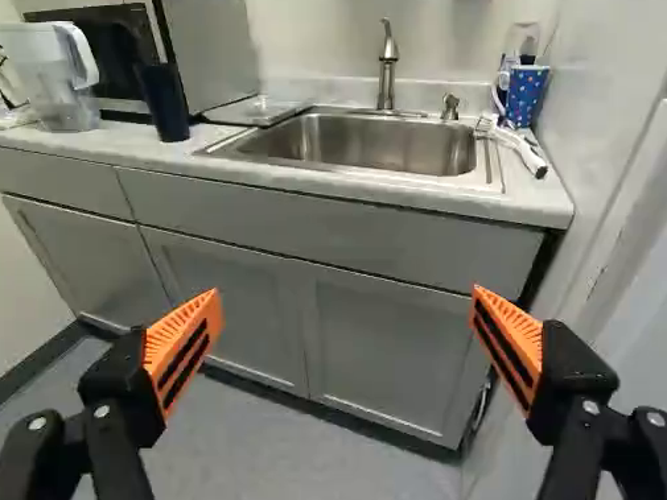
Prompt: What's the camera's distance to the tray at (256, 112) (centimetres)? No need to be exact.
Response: 93 cm from the camera.

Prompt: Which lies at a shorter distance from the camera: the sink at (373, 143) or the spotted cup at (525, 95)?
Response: The spotted cup, it seems.

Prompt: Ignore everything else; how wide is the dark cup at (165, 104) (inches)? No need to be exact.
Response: About 3 in.

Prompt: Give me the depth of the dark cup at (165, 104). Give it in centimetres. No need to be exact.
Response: Depth: 70 cm.

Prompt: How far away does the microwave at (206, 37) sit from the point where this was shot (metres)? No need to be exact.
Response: Roughly 0.87 m.

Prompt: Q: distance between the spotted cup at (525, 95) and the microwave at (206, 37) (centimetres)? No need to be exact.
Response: I'd say 85 cm.

